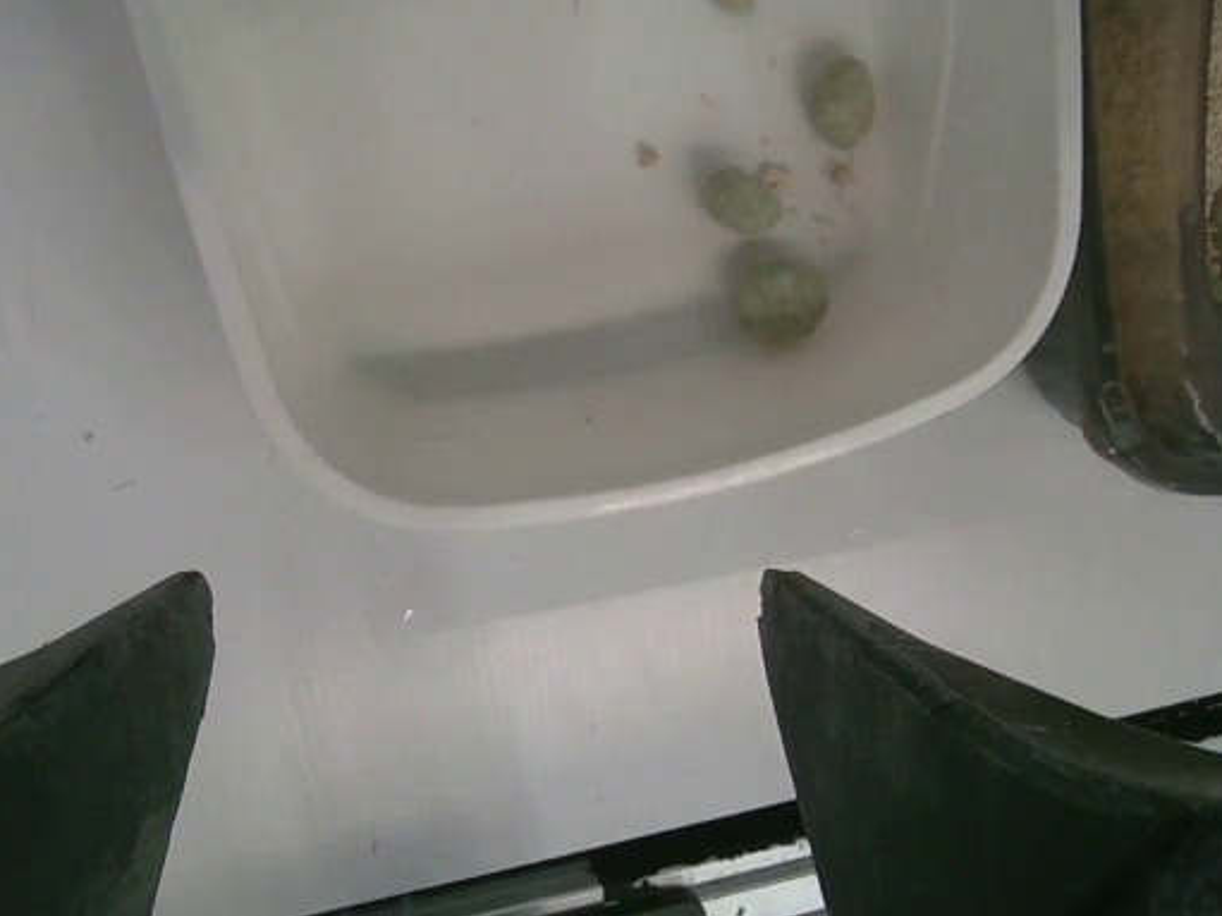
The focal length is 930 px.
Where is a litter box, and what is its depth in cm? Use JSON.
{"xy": [477, 309], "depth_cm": 35.0}
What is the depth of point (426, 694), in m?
0.377
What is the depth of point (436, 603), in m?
0.371
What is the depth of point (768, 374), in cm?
36.1
